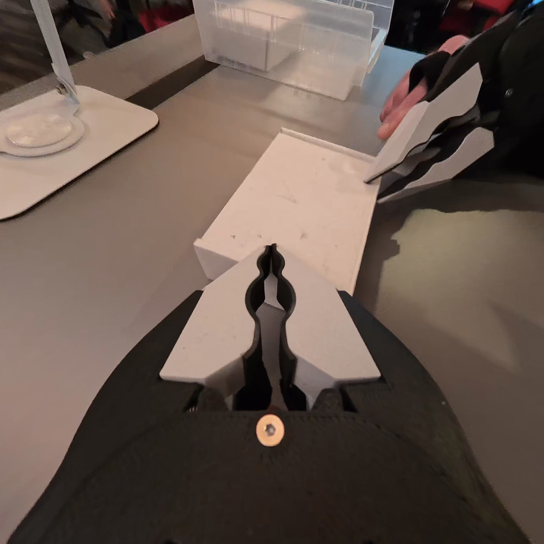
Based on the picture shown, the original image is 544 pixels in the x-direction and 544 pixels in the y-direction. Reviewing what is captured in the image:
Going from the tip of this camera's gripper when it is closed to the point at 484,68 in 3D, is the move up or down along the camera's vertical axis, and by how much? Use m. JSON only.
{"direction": "up", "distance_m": 0.132}

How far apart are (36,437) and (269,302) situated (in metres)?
0.163

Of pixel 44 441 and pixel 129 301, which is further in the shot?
pixel 129 301

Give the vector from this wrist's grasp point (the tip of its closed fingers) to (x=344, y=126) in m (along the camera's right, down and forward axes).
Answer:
(0.108, -0.203, 0.190)

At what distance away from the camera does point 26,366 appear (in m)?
0.153

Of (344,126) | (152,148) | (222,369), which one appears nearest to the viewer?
(222,369)

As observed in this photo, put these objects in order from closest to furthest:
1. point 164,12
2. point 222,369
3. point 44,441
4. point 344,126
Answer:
point 222,369 → point 44,441 → point 344,126 → point 164,12

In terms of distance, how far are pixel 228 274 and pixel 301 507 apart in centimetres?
8.1

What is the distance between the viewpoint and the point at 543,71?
0.169 m

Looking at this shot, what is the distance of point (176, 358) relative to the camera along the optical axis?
0.224 feet

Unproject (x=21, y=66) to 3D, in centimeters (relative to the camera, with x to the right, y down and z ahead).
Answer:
(-203.4, -167.3, 185.5)

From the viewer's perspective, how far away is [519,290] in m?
0.217

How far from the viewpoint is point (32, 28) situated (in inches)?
88.33

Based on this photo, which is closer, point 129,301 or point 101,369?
point 101,369

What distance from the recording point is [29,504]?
0.399 ft

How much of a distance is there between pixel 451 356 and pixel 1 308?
346 mm

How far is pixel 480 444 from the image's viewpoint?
15.2 cm

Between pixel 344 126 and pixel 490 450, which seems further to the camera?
pixel 344 126

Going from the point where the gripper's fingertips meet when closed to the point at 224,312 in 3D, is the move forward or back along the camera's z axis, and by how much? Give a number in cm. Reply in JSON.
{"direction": "back", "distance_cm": 6.7}

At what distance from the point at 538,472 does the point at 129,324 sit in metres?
0.293

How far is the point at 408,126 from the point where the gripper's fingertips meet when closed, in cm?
14.3

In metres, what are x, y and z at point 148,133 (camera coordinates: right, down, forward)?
(-0.159, -0.177, 0.292)

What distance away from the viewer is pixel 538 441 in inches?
6.10

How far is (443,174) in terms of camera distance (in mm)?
192

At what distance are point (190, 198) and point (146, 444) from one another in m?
0.234

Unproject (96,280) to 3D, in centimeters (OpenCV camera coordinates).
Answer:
(-14.4, 0.7, 18.8)
